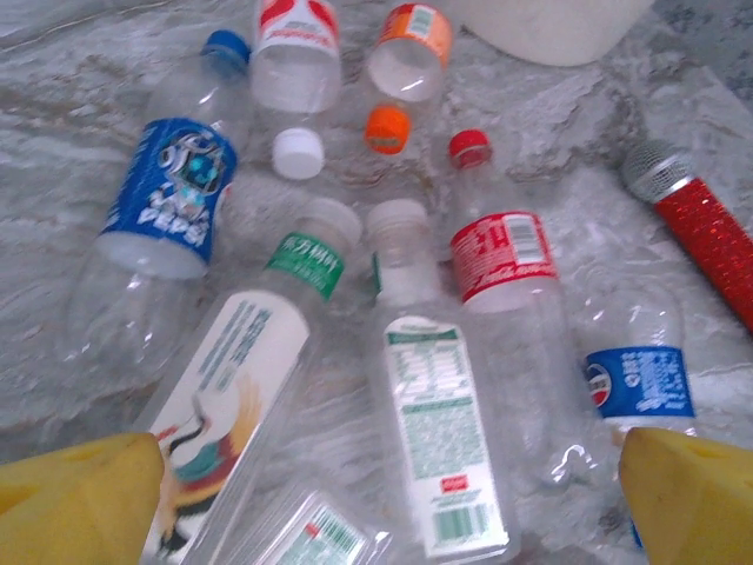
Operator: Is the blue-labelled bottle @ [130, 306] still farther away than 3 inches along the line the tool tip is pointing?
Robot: yes
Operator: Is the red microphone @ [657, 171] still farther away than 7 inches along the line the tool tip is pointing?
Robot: yes
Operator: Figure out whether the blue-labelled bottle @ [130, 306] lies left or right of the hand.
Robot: Left, I think.
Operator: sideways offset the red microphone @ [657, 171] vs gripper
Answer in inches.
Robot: About 8.3 inches right.
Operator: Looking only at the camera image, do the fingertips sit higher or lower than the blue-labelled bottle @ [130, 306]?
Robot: The fingertips are lower in the camera image.
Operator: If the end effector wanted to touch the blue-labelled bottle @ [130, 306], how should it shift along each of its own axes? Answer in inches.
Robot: You'd move 5.0 inches left, 1.4 inches down and 5.1 inches forward.
